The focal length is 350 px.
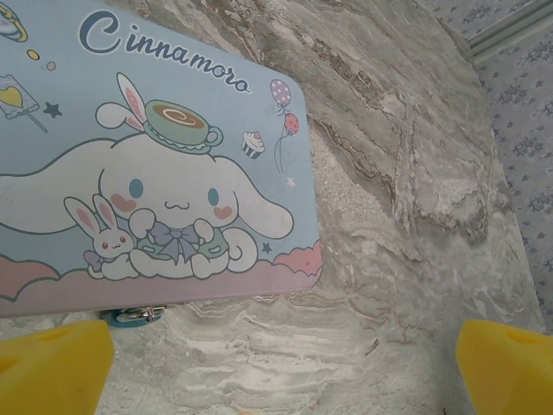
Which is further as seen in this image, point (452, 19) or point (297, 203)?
point (452, 19)

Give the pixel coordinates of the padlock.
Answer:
[134, 313]

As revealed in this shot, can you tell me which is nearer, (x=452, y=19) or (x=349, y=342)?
(x=349, y=342)

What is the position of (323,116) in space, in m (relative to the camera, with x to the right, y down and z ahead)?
(0.047, -0.092, 0.350)

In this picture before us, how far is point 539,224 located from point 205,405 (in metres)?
0.708

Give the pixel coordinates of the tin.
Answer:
[150, 172]

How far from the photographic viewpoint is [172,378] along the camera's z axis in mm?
202

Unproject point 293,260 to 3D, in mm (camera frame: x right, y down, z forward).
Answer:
(9, 28, 182)

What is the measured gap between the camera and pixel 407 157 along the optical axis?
1.423ft

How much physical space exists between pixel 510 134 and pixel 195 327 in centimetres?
75.6

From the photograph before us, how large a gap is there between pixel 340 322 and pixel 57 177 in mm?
242

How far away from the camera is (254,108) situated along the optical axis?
0.623 feet

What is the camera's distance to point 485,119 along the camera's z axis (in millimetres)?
655

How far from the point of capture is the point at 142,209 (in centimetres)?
14.0

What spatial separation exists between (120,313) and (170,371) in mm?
61

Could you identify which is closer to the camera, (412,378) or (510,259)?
(412,378)

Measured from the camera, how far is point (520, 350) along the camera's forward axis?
0.232ft

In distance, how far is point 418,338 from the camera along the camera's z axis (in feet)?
1.175

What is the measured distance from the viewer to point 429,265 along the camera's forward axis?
0.406 meters
